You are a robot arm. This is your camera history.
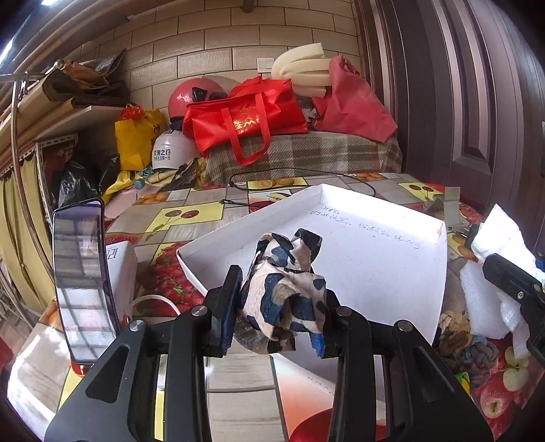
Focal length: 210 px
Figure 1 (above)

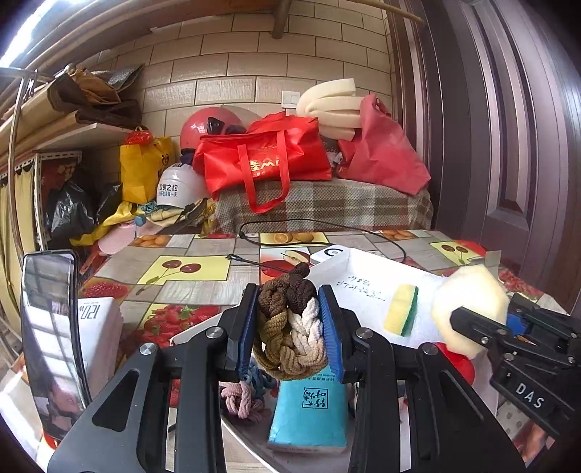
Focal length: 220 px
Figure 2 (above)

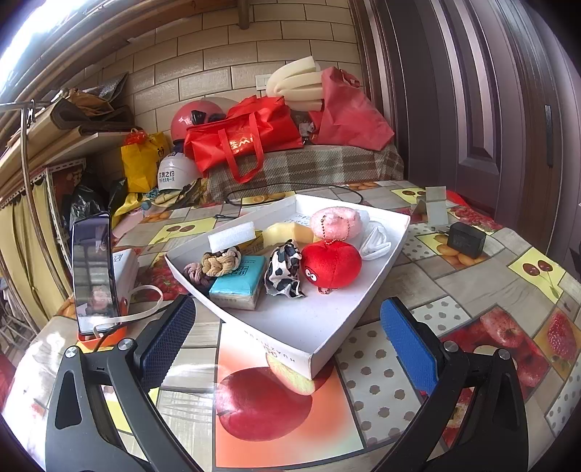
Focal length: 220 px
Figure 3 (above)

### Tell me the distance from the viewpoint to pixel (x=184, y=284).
9.6 inches

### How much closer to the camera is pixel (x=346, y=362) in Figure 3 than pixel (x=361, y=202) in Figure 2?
19.7 inches

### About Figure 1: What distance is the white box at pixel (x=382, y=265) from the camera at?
9.4 inches

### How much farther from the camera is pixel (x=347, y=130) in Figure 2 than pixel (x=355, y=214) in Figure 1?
14.0 inches

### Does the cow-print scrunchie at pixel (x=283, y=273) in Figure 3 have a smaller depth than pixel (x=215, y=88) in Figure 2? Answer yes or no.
Yes

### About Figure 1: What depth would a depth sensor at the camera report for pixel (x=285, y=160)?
27.2 inches

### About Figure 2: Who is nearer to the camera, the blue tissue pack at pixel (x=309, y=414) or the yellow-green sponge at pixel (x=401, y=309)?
The blue tissue pack

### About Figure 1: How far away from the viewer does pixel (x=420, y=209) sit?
15.2 inches

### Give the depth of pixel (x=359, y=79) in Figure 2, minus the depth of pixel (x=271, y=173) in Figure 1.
5.9 inches

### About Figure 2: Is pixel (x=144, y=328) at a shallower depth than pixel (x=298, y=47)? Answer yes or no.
Yes

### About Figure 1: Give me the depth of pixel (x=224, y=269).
9.7 inches

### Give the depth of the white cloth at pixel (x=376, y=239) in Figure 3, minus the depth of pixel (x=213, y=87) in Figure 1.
-15.7 inches

